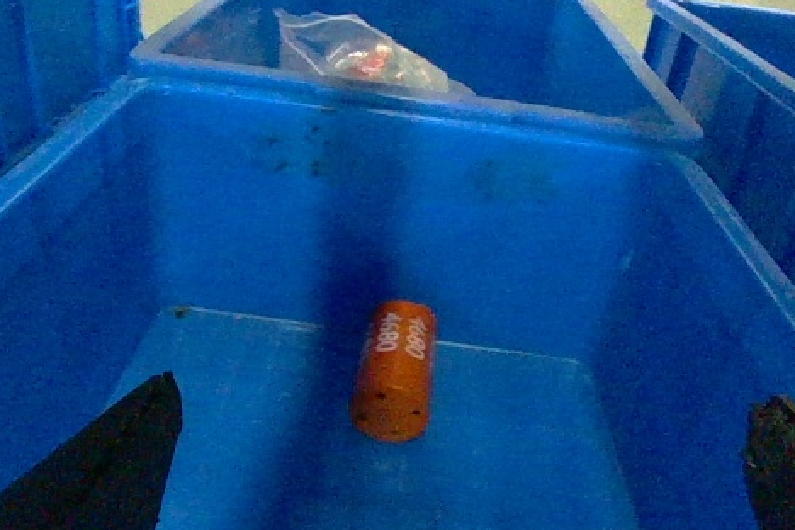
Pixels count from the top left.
### I'd like the distance from the camera to the orange cap. No need to be exact.
Approximately 16 in.

### Looking at this picture, how long is the orange cap? No need to be exact.
About 3 in, I think.

### Estimate the distance between the camera and the bag. No need to be exact.
25 in.

### Does the orange cap measure less than 1 in from side to side? True or false?
False

### How far off is the orange cap from the bag? No need to be exact.
They're about 14 in apart.

